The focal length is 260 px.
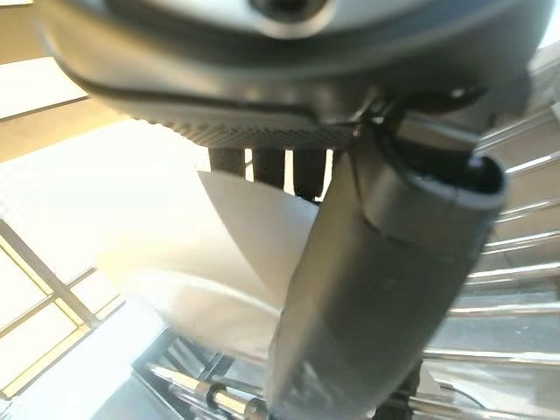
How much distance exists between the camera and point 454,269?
0.197 ft

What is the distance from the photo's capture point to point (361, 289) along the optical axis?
0.064 meters

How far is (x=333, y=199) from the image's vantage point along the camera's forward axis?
0.066 meters

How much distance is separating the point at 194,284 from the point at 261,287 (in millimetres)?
29

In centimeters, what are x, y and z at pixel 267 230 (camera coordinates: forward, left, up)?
(9.9, 0.9, -0.4)

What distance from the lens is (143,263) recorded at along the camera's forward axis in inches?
4.38

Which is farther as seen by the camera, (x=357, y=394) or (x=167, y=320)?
(x=167, y=320)

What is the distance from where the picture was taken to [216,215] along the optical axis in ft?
0.339

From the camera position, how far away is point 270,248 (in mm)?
96

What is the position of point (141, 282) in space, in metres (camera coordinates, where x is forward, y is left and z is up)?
(0.115, 0.065, -0.026)

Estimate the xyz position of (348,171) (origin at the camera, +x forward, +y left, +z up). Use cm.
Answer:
(6.1, -1.3, 1.2)

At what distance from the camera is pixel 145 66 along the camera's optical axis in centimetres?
5.2

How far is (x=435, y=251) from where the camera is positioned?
57mm

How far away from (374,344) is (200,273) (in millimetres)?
65

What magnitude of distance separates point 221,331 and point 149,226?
5.4 centimetres

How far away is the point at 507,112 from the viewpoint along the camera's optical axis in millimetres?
56

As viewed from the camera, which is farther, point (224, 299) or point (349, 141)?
point (224, 299)

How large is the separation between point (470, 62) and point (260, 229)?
0.246 ft

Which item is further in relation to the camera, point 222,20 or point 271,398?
point 271,398

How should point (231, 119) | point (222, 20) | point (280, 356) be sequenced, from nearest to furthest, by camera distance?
1. point (222, 20)
2. point (231, 119)
3. point (280, 356)

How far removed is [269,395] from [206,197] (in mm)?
81

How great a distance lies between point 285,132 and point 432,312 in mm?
60

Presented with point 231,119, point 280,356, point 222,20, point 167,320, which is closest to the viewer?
point 222,20
